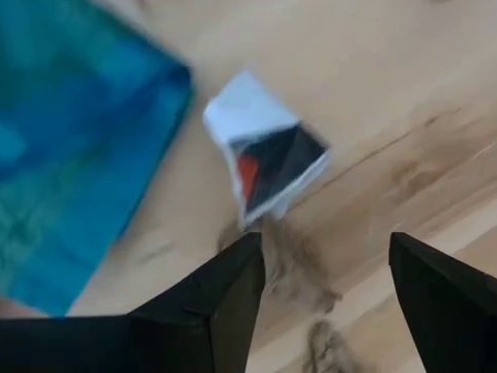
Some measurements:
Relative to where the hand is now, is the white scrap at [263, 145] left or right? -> That's left.
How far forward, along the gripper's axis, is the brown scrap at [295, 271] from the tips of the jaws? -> Close to 3in.
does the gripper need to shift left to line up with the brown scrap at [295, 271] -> Yes.
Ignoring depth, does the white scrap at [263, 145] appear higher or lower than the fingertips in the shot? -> The white scrap at [263, 145] is higher in the shot.
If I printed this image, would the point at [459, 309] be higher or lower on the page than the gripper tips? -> The point at [459, 309] is lower in the image.
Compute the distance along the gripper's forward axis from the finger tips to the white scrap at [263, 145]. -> 3in more.
